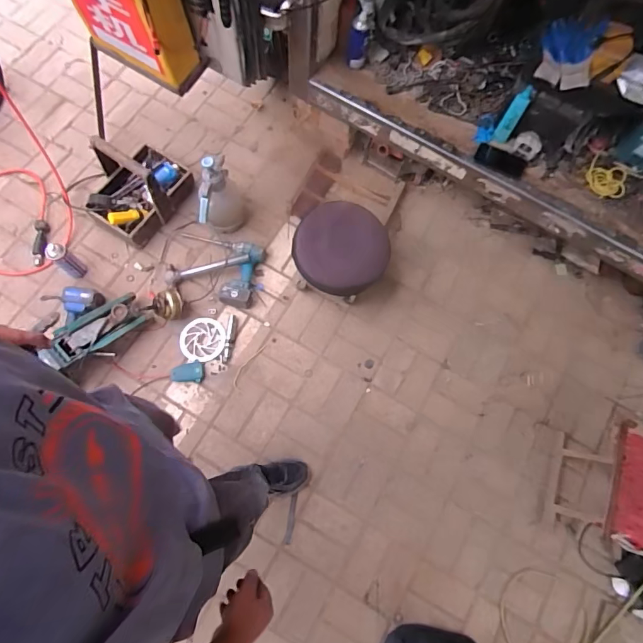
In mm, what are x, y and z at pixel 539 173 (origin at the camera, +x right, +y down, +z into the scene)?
(707, -480, 1340)

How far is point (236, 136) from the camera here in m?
1.696

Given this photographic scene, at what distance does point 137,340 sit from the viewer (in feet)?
4.676

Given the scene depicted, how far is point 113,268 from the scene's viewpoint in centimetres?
151.1

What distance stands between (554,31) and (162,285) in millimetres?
1447

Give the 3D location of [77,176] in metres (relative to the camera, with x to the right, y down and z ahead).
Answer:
(-0.935, -0.555, 1.585)

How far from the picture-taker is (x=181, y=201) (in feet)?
5.237

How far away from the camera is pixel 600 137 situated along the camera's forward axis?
1.331m

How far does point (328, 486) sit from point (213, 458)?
37.7 cm

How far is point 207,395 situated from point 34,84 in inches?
60.00

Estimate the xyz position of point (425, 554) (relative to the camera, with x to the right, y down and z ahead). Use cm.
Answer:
(31.6, 70.5, 125.1)

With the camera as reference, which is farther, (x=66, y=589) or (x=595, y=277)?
(x=595, y=277)

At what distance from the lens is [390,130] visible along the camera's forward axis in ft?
4.660

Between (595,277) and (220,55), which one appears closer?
(220,55)

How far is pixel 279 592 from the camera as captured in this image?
47.92 inches

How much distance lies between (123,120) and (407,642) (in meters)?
2.119

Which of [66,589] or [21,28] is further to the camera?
[21,28]

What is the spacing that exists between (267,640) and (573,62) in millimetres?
1829

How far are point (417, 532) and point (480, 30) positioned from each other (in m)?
1.657

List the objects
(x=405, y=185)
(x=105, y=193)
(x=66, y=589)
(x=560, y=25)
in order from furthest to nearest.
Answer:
(x=405, y=185), (x=105, y=193), (x=560, y=25), (x=66, y=589)

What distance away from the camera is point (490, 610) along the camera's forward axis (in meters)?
1.227

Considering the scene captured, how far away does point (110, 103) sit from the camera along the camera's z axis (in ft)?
5.821

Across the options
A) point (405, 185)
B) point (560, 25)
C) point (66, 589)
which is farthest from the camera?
point (405, 185)
